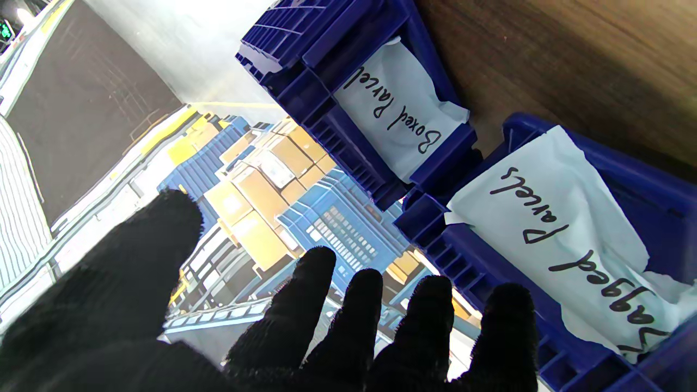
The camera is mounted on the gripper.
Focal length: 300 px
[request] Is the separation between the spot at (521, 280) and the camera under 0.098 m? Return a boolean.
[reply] False
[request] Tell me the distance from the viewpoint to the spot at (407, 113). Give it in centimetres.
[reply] 30.7 cm
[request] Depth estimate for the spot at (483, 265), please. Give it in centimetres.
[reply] 19.7 cm
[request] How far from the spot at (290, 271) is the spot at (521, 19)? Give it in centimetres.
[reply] 43.2 cm
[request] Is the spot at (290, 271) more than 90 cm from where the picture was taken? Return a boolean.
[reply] False
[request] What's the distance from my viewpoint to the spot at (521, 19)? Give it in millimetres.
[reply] 182 mm
